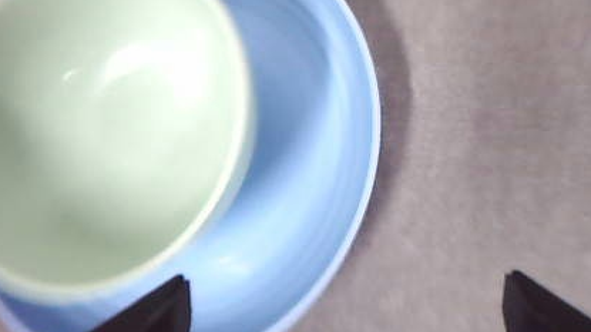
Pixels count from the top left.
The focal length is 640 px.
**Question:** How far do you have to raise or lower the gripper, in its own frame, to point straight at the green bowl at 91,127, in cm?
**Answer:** In the end effector's frame, the vertical correction needed to align with the green bowl at 91,127 is 3.6 cm down.

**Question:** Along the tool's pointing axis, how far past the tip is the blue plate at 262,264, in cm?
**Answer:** The approach-axis offset between the TCP and the blue plate at 262,264 is 13.6 cm.

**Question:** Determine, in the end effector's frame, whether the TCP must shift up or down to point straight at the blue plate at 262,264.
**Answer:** In the tool frame, pointing straight at the blue plate at 262,264 requires the gripper to move down.

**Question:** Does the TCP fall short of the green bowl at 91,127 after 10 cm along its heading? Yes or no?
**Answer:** yes

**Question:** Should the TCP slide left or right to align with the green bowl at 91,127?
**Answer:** The side of the gripper that the green bowl at 91,127 is on is the left.

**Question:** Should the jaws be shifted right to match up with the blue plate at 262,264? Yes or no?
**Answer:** no

